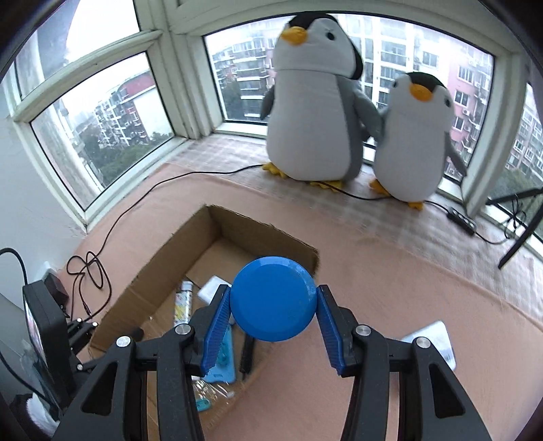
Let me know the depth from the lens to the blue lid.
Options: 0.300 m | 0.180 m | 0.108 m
0.108 m
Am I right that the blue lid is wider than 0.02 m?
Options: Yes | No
Yes
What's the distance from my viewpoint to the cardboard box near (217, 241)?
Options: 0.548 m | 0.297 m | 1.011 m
0.297 m
